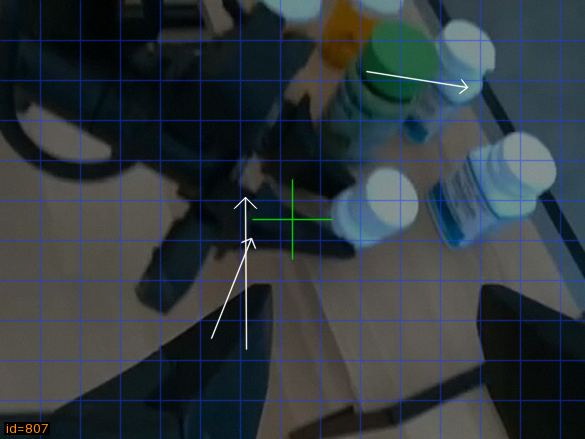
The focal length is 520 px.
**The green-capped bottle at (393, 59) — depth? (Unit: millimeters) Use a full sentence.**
The green-capped bottle at (393, 59) has a depth from the camera of 287 mm.

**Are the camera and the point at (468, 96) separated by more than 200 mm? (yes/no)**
yes

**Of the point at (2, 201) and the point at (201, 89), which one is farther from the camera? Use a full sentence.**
In terms of distance to the camera, between the point at (201, 89) and the point at (2, 201) the larger belongs to the point at (2, 201).

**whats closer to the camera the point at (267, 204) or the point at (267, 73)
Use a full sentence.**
Checking the point at (267, 204) against the point at (267, 73), the one with less depth is the point at (267, 73).

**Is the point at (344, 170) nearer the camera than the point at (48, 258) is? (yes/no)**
yes

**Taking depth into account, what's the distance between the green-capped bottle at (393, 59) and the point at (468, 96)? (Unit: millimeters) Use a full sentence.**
The direct distance between the green-capped bottle at (393, 59) and the point at (468, 96) works out to 88 mm.

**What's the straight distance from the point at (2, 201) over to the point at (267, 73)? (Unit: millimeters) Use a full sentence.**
Taking depth into account, the point at (2, 201) and the point at (267, 73) are 296 mm apart.

